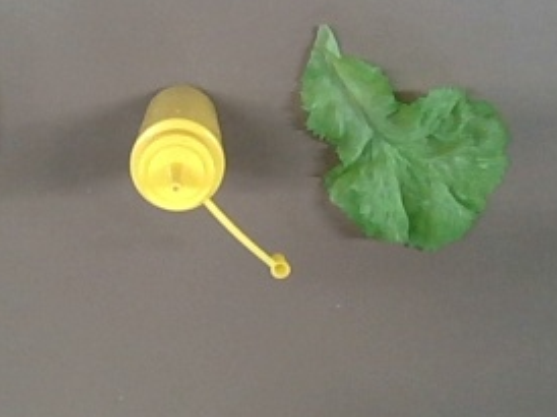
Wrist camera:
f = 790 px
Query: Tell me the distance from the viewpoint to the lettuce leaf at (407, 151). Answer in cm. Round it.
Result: 54 cm from the camera.
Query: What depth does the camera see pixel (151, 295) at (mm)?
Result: It's 561 mm away.
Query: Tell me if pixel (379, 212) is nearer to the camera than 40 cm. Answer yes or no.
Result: No.
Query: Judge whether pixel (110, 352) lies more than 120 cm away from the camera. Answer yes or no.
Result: No.
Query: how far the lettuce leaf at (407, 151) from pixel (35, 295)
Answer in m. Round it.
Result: 0.28 m or so.
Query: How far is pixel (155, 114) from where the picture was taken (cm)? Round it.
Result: I'd estimate 43 cm.
